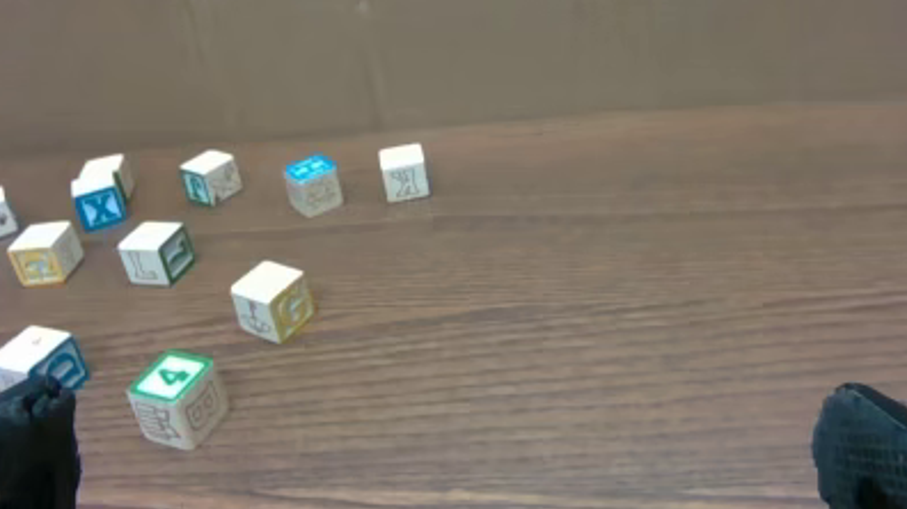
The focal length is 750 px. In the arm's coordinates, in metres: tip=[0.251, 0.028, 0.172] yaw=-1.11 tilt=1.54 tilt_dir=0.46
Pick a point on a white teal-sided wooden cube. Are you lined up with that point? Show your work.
White teal-sided wooden cube: at (177, 393)
Going straight down, the gripper lands: below the image
Gap right in the image ≈ -0.151 m
Gap up in the image ≈ 0.182 m
Image right, in the arm's axes = (cos(yaw), sin(yaw)) = (cos(-1.11), sin(-1.11)) = (0.445, -0.896)
Image up, in the arm's axes = (-sin(yaw), cos(yaw)) = (0.896, 0.445)
Move = gap right * image right + gap up * image up = -0.151 * (0.445, -0.896) + 0.182 * (0.896, 0.445) = (0.096, 0.216) m
Goal = tip + move = (0.251, 0.028) + (0.096, 0.216) = (0.347, 0.244) m
Length of the move = sqrt(0.096^2 + 0.216^2) = 0.236 m
Lined up (within 0.02 m)? 0.236 >= 0.02, so no
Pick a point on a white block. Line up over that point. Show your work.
White block: at (273, 303)
Going straight down, the gripper lands: below the image
Gap right in the image ≈ -0.123 m
Gap up in the image ≈ 0.247 m
Image right, in the arm's axes = (cos(yaw), sin(yaw)) = (cos(-1.11), sin(-1.11)) = (0.445, -0.896)
Image up, in the arm's axes = (-sin(yaw), cos(yaw)) = (0.896, 0.445)
Move = gap right * image right + gap up * image up = -0.123 * (0.445, -0.896) + 0.247 * (0.896, 0.445) = (0.167, 0.220) m
Goal = tip + move = (0.251, 0.028) + (0.167, 0.220) = (0.418, 0.248) m
Length of the move = sqrt(0.167^2 + 0.220^2) = 0.276 m
Already lined up (within 0.02 m)? 0.276 >= 0.02, so no
